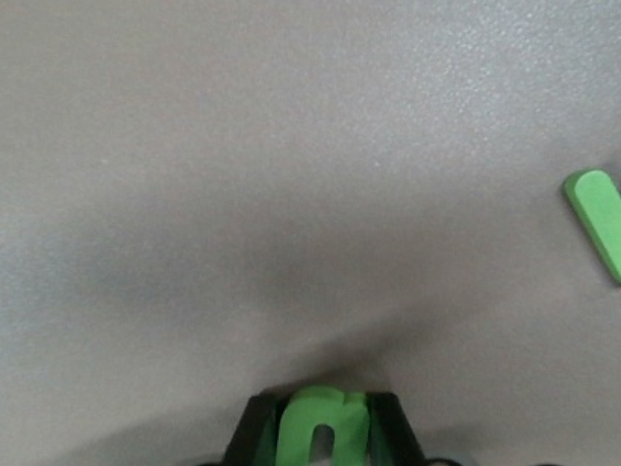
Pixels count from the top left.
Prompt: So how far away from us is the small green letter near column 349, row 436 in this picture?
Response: 0.150 metres

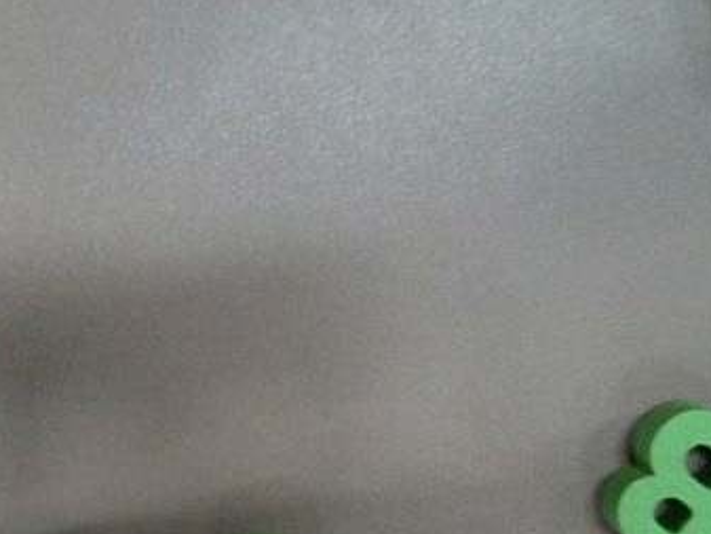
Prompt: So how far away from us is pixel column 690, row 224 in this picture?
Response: 0.170 metres

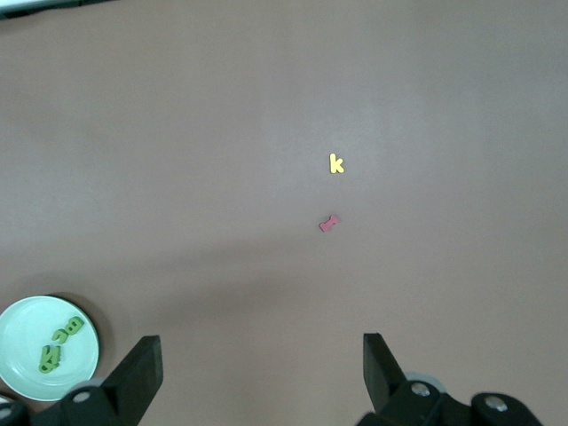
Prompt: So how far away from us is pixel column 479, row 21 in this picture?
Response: 0.576 metres

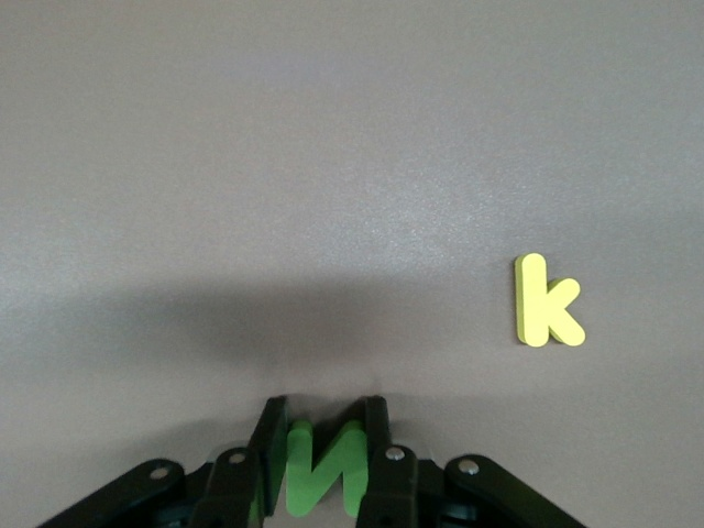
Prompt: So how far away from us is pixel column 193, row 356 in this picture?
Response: 0.156 metres

